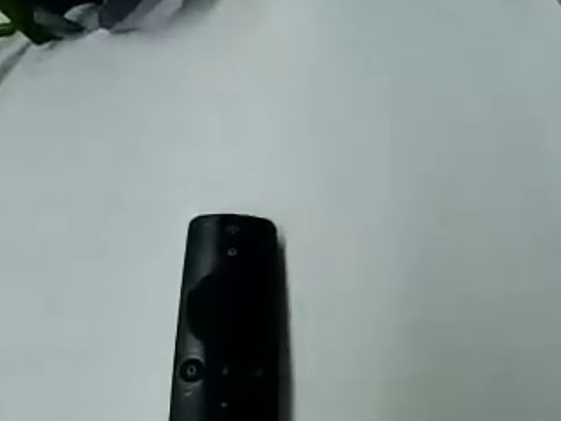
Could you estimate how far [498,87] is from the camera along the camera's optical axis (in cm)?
21.5

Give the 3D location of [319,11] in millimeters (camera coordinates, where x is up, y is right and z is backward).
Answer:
(164, 36, -272)

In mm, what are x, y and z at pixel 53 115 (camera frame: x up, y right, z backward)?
(83, -161, -239)

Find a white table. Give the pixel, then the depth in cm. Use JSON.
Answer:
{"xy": [487, 220], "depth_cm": 16.0}

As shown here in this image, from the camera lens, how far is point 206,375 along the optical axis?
0.105 meters

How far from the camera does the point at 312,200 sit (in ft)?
0.560

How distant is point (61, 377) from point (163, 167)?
0.386ft

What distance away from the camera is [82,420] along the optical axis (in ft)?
0.403

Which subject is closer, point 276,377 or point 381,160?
point 276,377

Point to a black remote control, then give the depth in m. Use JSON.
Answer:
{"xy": [225, 397], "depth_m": 0.102}

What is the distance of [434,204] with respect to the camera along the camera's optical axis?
0.166 m

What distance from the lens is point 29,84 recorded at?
281 millimetres

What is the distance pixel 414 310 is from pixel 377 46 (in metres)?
0.183

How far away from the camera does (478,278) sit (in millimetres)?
145

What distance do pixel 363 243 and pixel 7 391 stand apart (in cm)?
18.4

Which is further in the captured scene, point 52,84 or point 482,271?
point 52,84

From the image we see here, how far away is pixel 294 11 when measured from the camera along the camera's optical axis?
0.274 m

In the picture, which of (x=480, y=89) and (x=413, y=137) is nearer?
(x=413, y=137)

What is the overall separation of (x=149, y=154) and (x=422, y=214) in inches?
5.61
